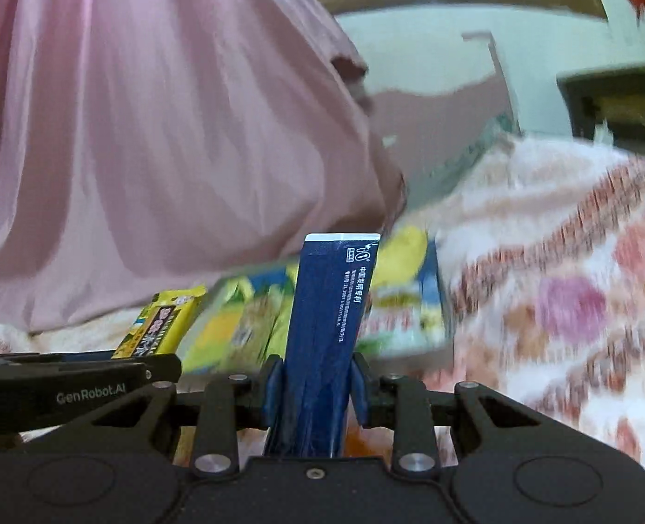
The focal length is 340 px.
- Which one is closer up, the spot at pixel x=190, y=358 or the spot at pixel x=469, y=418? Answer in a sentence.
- Between the spot at pixel x=190, y=358 and the spot at pixel x=469, y=418, the lens is nearest to the spot at pixel x=469, y=418.
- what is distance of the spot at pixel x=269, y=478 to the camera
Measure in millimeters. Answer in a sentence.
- The camera sees the spot at pixel x=269, y=478 at a depth of 51 mm.
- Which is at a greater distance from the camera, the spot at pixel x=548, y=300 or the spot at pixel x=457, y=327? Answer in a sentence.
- Seen from the camera, of the spot at pixel x=548, y=300 and the spot at pixel x=457, y=327 the further one is the spot at pixel x=457, y=327.
